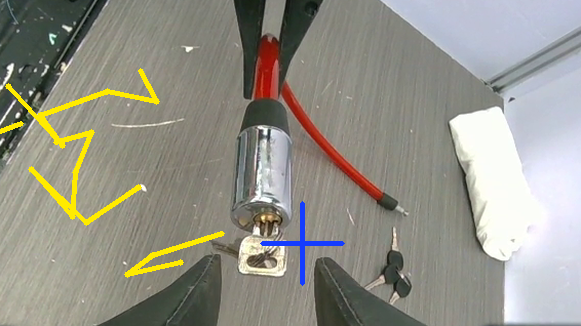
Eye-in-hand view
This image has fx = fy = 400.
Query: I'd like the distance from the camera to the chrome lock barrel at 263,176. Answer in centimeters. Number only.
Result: 15.8
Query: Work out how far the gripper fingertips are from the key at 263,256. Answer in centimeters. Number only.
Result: 0.3
